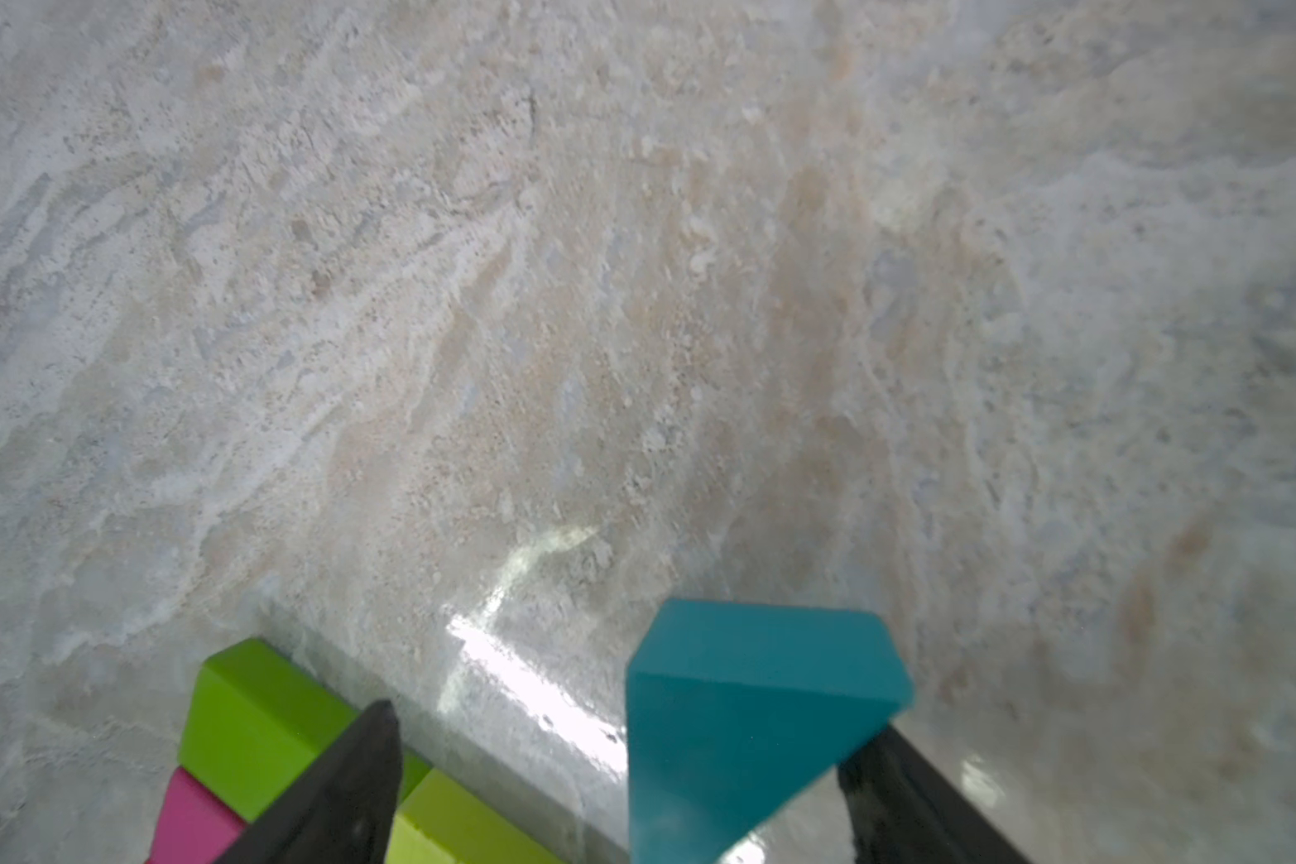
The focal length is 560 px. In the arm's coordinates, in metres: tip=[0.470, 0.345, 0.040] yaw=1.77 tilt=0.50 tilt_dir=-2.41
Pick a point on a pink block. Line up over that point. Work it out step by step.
Pink block: pixel (195, 831)
Where the gripper would land: (630, 729)
Gap right in the image ≈ -0.119 m
Gap up in the image ≈ -0.053 m
Image right, in the arm's axes = (cos(yaw), sin(yaw)) = (cos(1.77), sin(1.77)) = (-0.198, 0.980)
Image up, in the arm's axes = (-sin(yaw), cos(yaw)) = (-0.980, -0.198)
Move = gap right · image right + gap up · image up = -0.119 · (-0.198, 0.980) + (-0.053) · (-0.980, -0.198) = (0.076, -0.106) m
Goal = tip + move = (0.470, 0.345) + (0.076, -0.106) = (0.546, 0.239) m
Length of the move = √(0.076² + (-0.106)²) = 0.130 m
Lined up already (within 0.02 m)? 0.130 ≥ 0.02, so no
